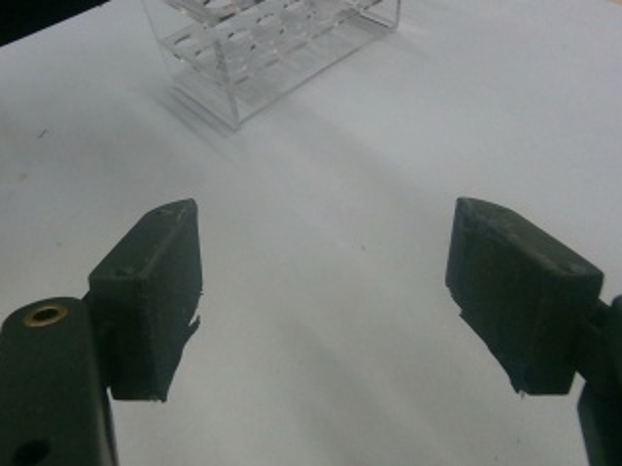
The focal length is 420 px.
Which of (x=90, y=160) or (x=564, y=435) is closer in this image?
(x=564, y=435)

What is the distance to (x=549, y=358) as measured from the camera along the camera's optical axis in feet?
0.250

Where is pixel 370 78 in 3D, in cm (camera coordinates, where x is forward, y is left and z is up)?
(28.5, -3.9, 10.4)

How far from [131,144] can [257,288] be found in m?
0.140

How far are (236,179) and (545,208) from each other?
0.160 m

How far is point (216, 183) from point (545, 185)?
0.174m

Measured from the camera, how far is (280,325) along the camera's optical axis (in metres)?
0.184

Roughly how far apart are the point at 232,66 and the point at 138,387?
21.2cm

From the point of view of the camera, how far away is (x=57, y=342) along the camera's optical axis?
6.1 cm

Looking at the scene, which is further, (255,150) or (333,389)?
(255,150)

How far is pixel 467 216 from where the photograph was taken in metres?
0.095

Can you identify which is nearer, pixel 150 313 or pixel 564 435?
pixel 150 313

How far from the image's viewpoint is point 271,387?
16.8 centimetres

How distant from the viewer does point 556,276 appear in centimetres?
7.2

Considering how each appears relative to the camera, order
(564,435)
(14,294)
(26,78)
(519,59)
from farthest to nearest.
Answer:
1. (26,78)
2. (519,59)
3. (14,294)
4. (564,435)

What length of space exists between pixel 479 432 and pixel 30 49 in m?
0.429

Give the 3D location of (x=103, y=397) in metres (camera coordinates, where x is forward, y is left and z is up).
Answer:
(0.057, 0.029, -0.023)

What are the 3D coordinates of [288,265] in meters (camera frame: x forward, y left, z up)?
(0.202, 0.011, -0.015)

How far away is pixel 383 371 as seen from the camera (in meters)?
0.168

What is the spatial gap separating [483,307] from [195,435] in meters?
0.122

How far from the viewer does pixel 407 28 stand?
320mm

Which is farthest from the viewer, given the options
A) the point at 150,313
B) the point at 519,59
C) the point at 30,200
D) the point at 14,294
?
the point at 519,59

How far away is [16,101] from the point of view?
1.003 ft
